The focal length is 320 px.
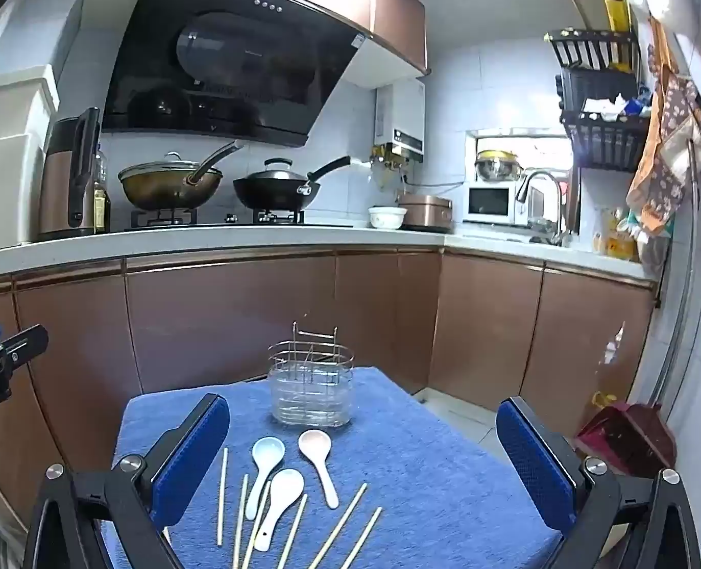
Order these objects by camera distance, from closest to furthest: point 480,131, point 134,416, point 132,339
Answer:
point 134,416 < point 132,339 < point 480,131

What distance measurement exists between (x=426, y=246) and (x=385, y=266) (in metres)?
0.260

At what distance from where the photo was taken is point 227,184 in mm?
1182

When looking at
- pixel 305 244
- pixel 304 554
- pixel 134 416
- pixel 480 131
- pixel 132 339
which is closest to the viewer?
pixel 304 554

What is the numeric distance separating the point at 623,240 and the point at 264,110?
1699mm

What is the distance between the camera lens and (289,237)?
0.771 meters

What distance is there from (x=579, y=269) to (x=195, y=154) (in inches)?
58.99

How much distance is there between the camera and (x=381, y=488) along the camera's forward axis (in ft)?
1.225

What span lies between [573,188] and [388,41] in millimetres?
1150

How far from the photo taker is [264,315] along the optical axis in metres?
0.763

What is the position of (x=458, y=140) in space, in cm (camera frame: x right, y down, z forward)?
(66.8, -91.9, 175.3)

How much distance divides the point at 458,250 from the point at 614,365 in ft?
2.621

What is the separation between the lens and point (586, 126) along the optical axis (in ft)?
2.604

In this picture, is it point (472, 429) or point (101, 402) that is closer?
point (101, 402)

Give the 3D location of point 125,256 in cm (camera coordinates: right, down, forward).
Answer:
(-44.3, -6.3, 50.2)

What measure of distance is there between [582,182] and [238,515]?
1849 millimetres

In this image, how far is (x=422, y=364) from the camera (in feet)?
4.461

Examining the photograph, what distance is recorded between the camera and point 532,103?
1.383 m

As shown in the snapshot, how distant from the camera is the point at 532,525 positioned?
0.268 m

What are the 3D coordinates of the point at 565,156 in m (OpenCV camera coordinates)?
(1.167, -0.732, 1.333)

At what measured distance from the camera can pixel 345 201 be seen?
1.650m

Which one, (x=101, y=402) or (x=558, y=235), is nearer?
(x=101, y=402)

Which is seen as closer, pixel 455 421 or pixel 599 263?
pixel 599 263
